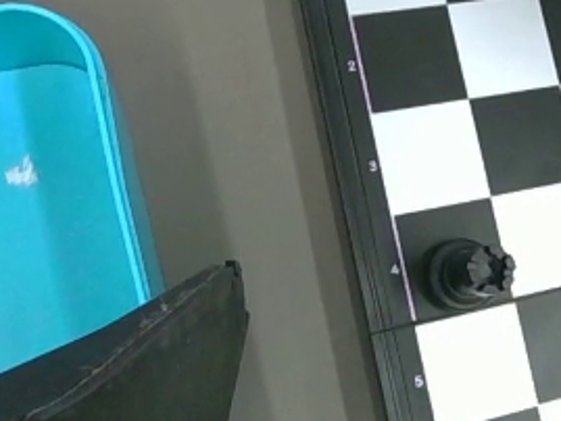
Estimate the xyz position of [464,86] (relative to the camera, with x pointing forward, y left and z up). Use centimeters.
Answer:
(27.9, -6.4, 4.4)

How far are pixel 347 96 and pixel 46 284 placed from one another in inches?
4.47

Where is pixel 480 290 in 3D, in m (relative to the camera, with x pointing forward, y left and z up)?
(0.238, -0.060, -0.024)

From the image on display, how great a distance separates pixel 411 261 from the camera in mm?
270

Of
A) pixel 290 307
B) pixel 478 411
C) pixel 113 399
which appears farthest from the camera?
pixel 290 307

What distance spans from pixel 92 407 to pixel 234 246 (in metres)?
0.193

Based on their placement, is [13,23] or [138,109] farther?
[138,109]

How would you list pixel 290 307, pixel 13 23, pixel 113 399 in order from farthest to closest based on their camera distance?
pixel 290 307 → pixel 13 23 → pixel 113 399

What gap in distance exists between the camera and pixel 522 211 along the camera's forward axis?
275mm

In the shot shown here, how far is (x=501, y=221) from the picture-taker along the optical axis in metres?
0.274

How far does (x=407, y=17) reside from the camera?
0.924 ft

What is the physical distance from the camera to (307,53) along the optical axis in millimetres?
298

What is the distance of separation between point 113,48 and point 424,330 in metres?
0.143

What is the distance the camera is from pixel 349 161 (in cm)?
27.4

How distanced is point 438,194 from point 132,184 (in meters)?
0.098

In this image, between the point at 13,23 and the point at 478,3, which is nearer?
the point at 13,23

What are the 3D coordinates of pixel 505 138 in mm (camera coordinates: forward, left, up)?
(278, -79, 25)

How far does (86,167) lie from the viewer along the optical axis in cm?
28.5

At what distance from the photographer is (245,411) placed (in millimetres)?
281

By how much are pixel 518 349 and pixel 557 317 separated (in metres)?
0.018

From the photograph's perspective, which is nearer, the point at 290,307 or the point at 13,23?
the point at 13,23

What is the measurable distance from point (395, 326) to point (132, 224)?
0.091 m

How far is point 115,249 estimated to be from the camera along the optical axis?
282 mm
